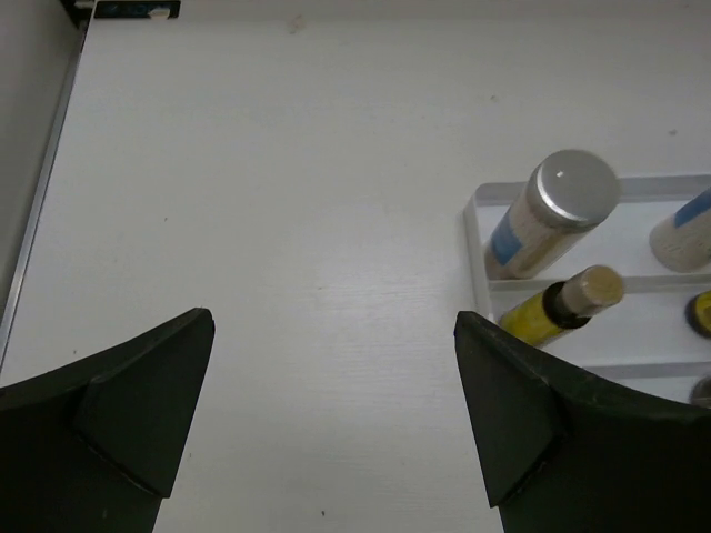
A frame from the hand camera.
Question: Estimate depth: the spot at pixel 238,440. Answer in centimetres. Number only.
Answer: 39.0

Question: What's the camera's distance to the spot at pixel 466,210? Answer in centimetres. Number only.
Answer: 45.6

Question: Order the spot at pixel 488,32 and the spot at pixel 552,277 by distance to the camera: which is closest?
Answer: spot at pixel 552,277

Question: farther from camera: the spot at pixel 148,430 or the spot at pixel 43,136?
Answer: spot at pixel 43,136

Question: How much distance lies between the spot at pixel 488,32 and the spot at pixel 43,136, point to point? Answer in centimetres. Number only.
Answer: 57.5

